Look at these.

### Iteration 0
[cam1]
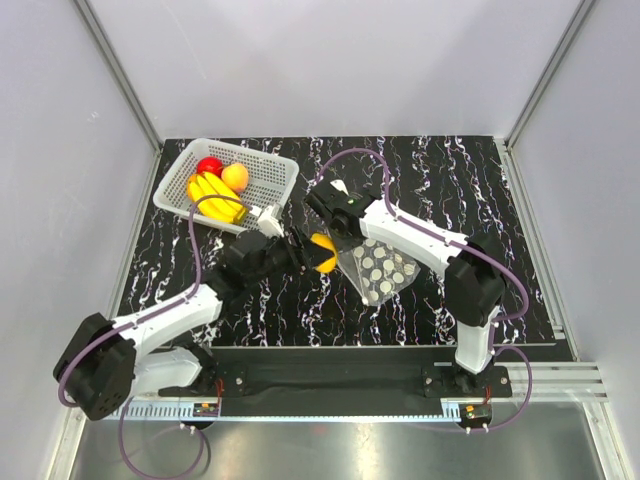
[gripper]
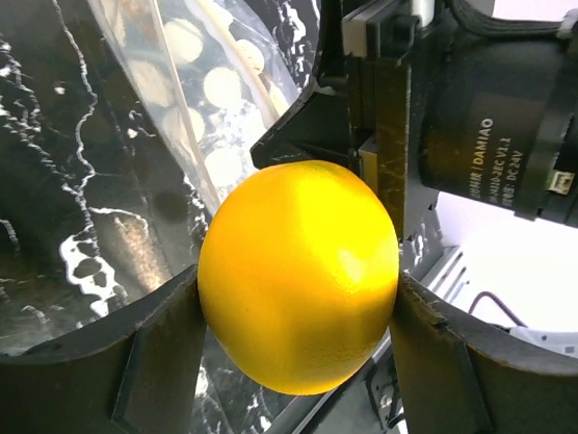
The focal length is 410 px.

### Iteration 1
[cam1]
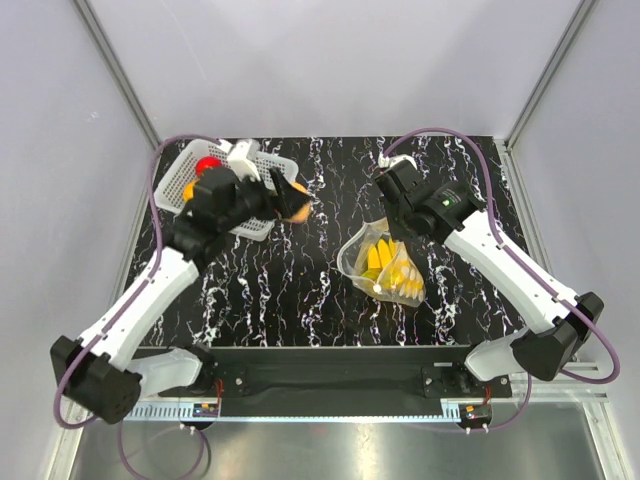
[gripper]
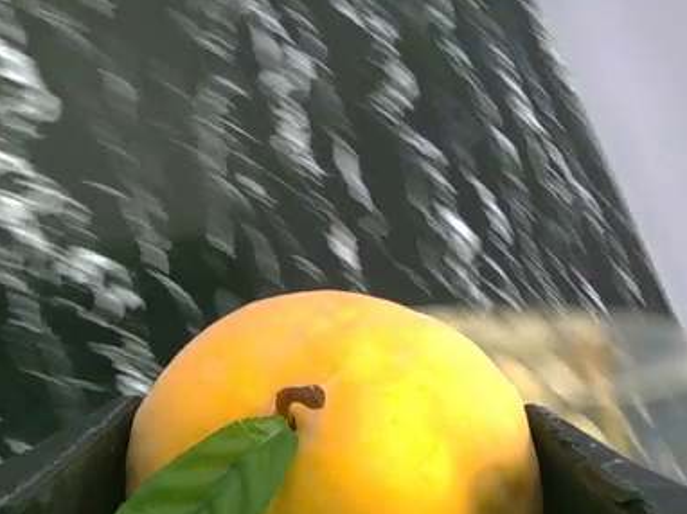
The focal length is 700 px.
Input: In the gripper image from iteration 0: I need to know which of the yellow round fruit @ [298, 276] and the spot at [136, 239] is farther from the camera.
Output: the spot at [136, 239]
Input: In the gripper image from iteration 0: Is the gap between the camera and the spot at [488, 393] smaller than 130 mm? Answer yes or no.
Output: yes
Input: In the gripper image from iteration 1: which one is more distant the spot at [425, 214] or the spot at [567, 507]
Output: the spot at [425, 214]
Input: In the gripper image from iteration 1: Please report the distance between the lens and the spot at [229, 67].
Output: about 544 mm
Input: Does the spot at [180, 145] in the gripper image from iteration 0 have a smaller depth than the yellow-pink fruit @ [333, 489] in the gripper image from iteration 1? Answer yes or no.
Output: no
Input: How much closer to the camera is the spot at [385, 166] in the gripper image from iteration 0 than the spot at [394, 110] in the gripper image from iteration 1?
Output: 494 mm
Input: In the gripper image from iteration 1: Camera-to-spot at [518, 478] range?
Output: about 114 mm
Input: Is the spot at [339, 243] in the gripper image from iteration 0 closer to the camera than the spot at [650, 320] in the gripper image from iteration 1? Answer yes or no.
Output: yes
